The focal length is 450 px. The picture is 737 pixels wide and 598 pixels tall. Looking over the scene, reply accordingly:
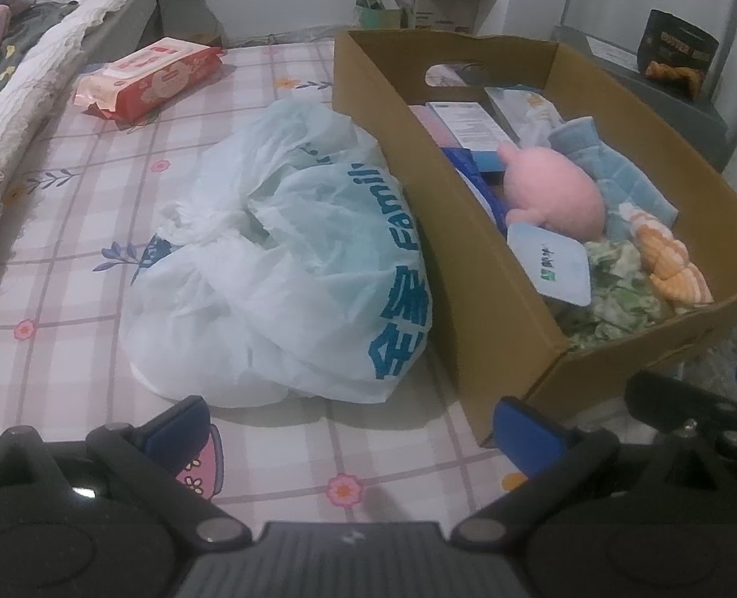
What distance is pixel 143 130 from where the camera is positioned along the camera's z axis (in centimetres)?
46.4

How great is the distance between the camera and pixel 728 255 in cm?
30.3

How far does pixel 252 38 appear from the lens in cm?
173.3

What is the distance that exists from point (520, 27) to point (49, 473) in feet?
6.238

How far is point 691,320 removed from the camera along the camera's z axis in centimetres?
20.4

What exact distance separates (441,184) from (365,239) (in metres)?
0.061

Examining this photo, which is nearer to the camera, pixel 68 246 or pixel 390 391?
pixel 390 391

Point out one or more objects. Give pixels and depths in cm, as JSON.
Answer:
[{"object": "checked bedsheet", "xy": [79, 248], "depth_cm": 34.2}, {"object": "white plastic bag", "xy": [288, 271], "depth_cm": 20.8}]

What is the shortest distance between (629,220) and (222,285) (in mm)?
354

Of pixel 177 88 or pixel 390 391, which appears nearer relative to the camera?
pixel 390 391

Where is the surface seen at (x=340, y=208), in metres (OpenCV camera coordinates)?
(-0.015, -0.048, 0.236)

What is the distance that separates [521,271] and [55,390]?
0.314 metres

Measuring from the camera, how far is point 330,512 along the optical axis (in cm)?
23.7

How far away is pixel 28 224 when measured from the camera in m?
0.350

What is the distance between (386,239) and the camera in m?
0.231

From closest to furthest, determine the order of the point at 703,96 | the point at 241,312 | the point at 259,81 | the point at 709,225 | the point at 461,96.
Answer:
the point at 241,312, the point at 709,225, the point at 461,96, the point at 259,81, the point at 703,96

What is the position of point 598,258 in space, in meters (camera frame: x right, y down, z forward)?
(0.160, -0.028, 0.280)

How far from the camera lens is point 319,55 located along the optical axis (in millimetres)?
615
